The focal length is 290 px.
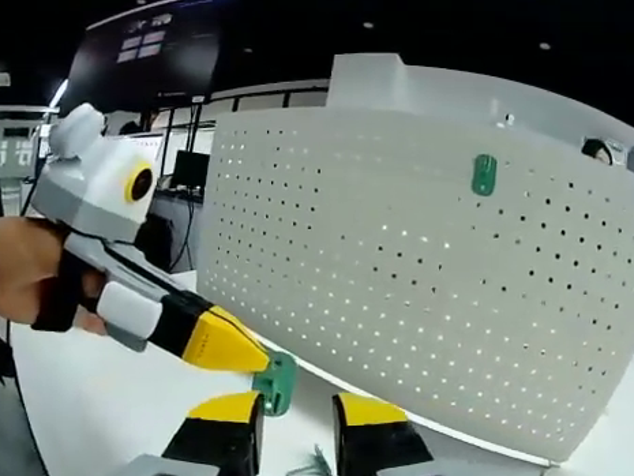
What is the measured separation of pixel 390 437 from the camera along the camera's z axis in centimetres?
6.6

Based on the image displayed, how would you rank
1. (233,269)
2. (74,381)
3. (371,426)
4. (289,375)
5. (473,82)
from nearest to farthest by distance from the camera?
(371,426)
(289,375)
(74,381)
(233,269)
(473,82)

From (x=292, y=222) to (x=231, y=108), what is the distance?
188.77 inches

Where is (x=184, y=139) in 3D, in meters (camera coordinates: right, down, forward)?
(-2.461, -1.911, 4.840)

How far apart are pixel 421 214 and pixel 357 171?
0.095m

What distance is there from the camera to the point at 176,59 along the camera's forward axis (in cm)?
54.9

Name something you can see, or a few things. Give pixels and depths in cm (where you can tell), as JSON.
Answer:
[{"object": "small wire hook", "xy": [311, 467]}, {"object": "dark screen", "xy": [154, 53], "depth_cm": 54.7}, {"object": "white perforated mounting plate", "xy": [427, 292], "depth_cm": 30.9}]

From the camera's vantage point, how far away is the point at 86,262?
110 millimetres

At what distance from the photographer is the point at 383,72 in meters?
2.613

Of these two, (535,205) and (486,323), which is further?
(486,323)

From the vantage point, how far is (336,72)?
9.337ft

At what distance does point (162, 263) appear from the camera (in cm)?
245.5

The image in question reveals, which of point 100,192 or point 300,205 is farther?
point 300,205

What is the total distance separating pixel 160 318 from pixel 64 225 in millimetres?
78

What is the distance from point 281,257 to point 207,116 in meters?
5.245

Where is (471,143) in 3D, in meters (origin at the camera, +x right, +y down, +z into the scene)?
(0.169, -0.104, 0.272)

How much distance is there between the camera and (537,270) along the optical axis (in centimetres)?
23.9

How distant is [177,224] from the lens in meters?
2.436
